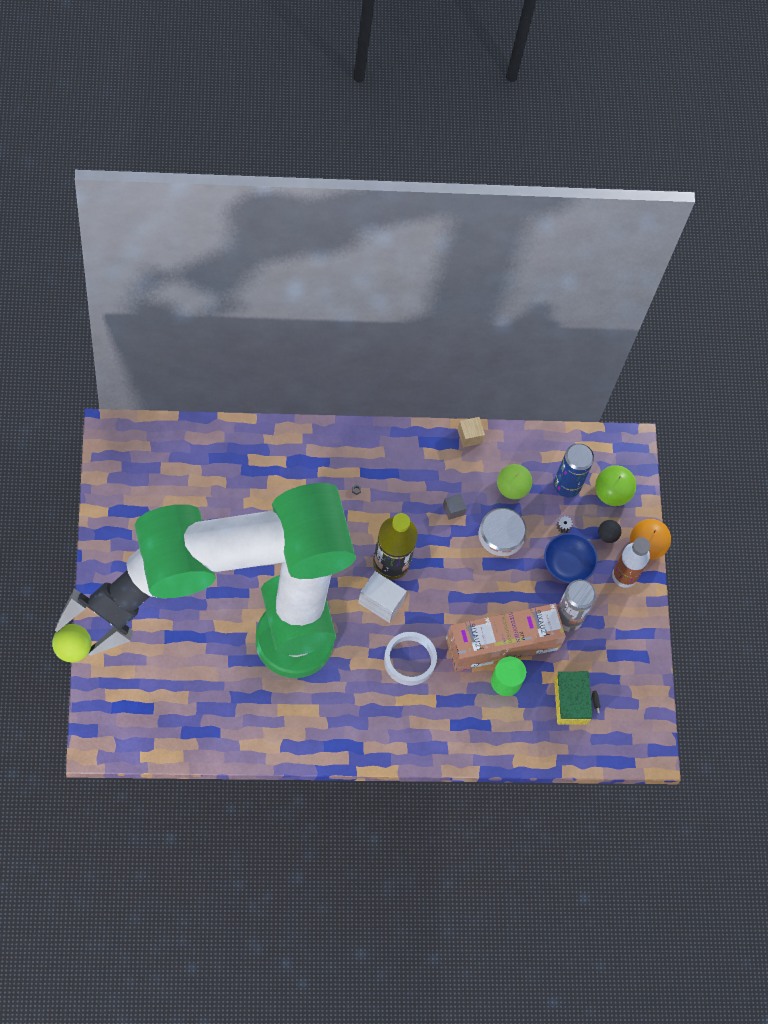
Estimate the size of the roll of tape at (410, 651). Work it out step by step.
Physical size: about 9.7 cm
Edges: (410, 632), (410, 684)
Size in the image = 684 - 632 = 52 px
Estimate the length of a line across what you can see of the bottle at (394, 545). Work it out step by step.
Physical size: about 6.5 cm
Edges: (377, 541), (413, 550)
Size in the image = sqrt((413 - 377)^2 + (550 - 541)^2) = 37 px
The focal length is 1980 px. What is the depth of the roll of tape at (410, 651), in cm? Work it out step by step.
Depth = focal length * physical size / size in the image = 1980 * 9.7 / 52 = 369.3 cm
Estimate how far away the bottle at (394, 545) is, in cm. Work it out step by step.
Depth = focal length * physical size / size in the image = 1980 * 6.5 / 37 = 347.8 cm
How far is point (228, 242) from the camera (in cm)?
362.9
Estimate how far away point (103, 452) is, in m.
3.63
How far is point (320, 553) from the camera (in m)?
2.97
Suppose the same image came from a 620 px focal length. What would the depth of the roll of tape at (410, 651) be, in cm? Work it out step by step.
Depth = focal length * physical size / size in the image = 620 * 9.7 / 52 = 115.7 cm
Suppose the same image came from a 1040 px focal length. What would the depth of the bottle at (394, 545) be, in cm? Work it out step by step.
Depth = focal length * physical size / size in the image = 1040 * 6.5 / 37 = 182.7 cm
